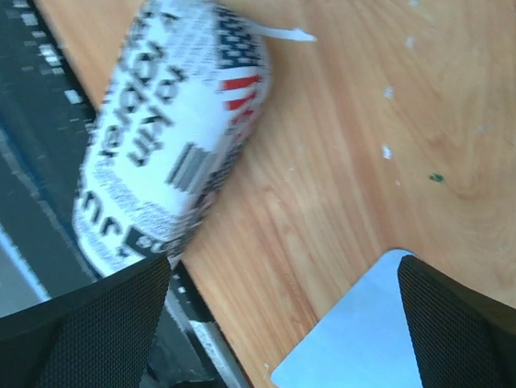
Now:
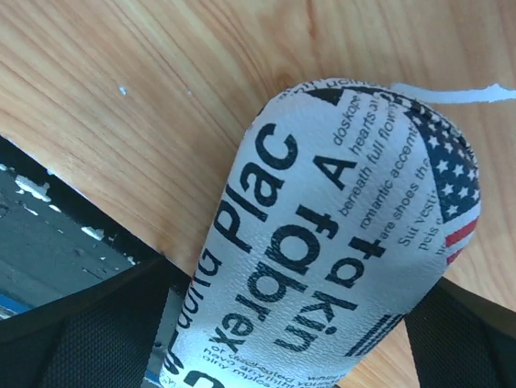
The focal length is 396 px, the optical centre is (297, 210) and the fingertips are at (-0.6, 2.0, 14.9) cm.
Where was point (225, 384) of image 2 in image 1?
[101, 206]
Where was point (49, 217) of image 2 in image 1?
[50, 77]
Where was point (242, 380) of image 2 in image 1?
[110, 200]
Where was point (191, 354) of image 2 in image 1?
[88, 171]
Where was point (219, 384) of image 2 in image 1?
[98, 206]
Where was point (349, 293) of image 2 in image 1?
[167, 110]
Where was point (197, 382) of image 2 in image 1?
[88, 204]
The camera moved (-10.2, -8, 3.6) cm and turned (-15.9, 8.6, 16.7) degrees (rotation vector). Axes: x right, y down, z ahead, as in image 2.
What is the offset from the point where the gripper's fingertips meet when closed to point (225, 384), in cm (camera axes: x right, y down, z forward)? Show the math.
Same point in image 1: (101, 206)
Lens distortion: small
With the camera's turn undone = (101, 206) rotated by (15.9, -8.6, -16.7) degrees = (7, 163)
Disparity in y = 163 - 384 = -221 px
Pixels from centre = 163 - 210 = -47 px
Depth = (focal length * move down - pixels from centre * move ahead) / disparity = (396 * (-8) - (-47) * 3.6) / (-221) = (-3168 - (-169.2)) / (-221) = -2998.8 / (-221) = 13.6 cm
Right of the camera = (x - centre x) * depth / focal length = (225 - 297) * 13.6 / 396 = -2.5 cm
Down from the camera = (y - centre y) * depth / focal length = (384 - 210) * 13.6 / 396 = 6.0 cm
From the fingertips = (right, down, depth) - fingertips = (-2.5, 6.0, 13.6) - (-0.6, 2.0, 14.9) = (-1.9, 4.0, -1.3) cm
Between the fingers? maybe
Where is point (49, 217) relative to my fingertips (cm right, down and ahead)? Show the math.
Same point in image 1: (50, 77)
Lens distortion: small
With the camera's turn undone = (50, 77) rotated by (15.9, -8.6, -16.7) degrees = (-138, 25)
Disparity in y = 25 - 217 = -192 px
Pixels from centre = 25 - 210 = -185 px
Depth = (focal length * move down - pixels from centre * move ahead) / disparity = (396 * (-8) - (-185) * 3.6) / (-192) = (-3168 - (-666)) / (-192) = -2502 / (-192) = 13.0 cm
Right of the camera = (x - centre x) * depth / focal length = (49 - 297) * 13.0 / 396 = -8.1 cm
Down from the camera = (y - centre y) * depth / focal length = (217 - 210) * 13.0 / 396 = 0.2 cm
From the fingertips = (right, down, depth) - fingertips = (-8.1, 0.2, 13.0) - (-0.6, 2.0, 14.9) = (-7.5, -1.8, -1.9) cm
Between the fingers? no
